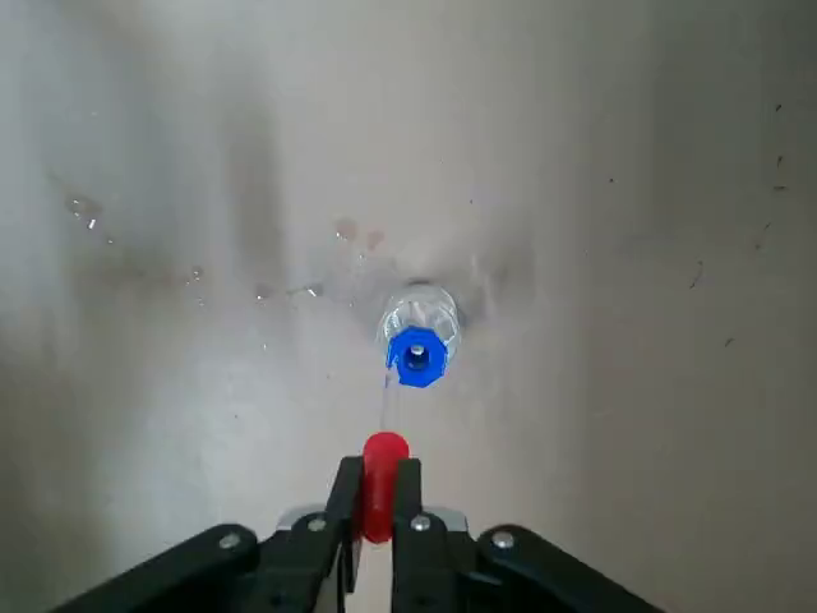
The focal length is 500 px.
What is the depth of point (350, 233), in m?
0.383
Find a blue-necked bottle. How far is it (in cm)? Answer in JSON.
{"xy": [418, 354], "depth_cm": 30.1}
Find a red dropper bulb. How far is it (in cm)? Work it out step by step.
Location: (383, 462)
Edges: (382, 543), (387, 432)
Size in pixels = sqrt((387 - 382)**2 + (543 - 432)**2) = 111 px
Physical size ~ 3.4 cm
Distance = focal length * physical size / size in pixels = 500 * 3.4 / 111 = 15.3 cm
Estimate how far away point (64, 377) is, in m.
0.426
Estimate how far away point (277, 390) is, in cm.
41.5
